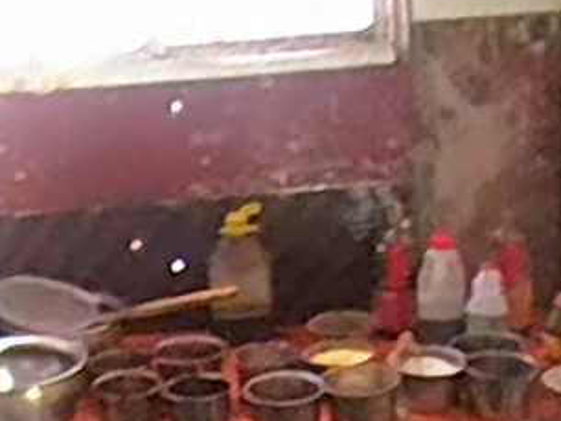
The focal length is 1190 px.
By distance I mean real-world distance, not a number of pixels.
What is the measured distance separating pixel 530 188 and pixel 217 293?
692 mm

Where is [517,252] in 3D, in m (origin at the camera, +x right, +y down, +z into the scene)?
(0.488, 0.089, 2.527)

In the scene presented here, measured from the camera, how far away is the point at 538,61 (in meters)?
2.50

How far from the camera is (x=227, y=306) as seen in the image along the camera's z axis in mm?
2572

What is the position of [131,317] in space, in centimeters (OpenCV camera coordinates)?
(-31.2, 22.4, 248.2)

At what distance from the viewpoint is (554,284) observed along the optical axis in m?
2.53

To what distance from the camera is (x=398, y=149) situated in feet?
8.55

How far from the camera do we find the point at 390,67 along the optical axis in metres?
2.56

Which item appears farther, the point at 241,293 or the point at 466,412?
the point at 241,293

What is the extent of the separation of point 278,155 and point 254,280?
0.28m

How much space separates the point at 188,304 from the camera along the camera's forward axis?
2541mm

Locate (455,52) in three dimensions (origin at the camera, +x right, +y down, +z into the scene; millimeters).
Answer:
(358, -326, 2526)

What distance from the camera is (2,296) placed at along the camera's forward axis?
2.53m

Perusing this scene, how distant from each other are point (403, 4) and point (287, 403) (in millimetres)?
893

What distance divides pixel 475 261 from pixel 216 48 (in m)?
0.72

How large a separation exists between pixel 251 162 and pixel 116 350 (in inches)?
19.37

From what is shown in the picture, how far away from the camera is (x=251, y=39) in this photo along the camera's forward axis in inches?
102.36

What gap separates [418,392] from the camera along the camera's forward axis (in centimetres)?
229.0

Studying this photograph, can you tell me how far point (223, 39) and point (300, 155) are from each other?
0.30 m
